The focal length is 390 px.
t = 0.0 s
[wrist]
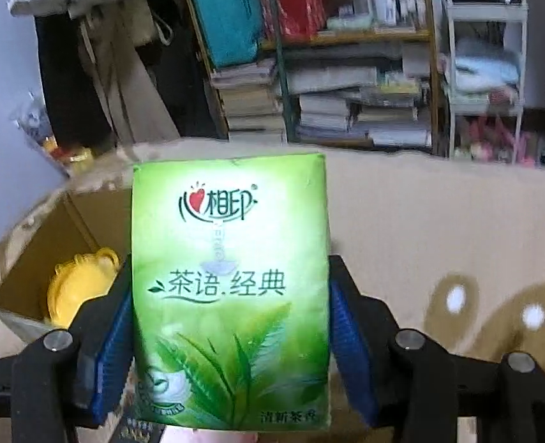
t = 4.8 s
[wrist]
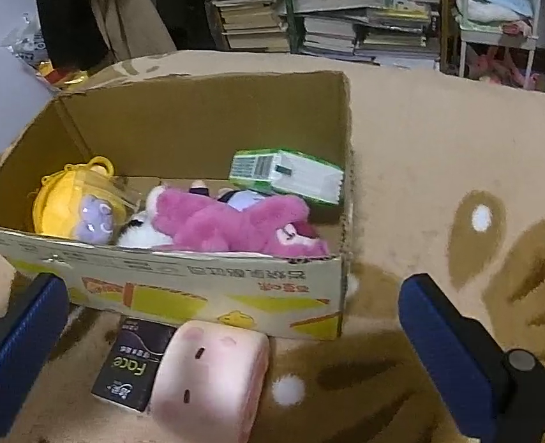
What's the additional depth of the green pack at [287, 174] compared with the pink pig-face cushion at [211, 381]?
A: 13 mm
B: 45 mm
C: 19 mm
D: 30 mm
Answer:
B: 45 mm
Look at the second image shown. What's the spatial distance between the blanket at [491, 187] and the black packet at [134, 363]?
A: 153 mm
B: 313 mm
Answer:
B: 313 mm
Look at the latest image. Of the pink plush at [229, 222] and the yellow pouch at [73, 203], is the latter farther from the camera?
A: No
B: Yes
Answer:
B: Yes
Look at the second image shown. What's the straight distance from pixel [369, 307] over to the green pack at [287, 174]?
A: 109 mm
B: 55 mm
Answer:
A: 109 mm
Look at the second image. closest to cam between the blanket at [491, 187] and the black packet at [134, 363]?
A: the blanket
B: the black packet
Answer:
B: the black packet
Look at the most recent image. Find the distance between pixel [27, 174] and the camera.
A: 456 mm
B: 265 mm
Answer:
B: 265 mm
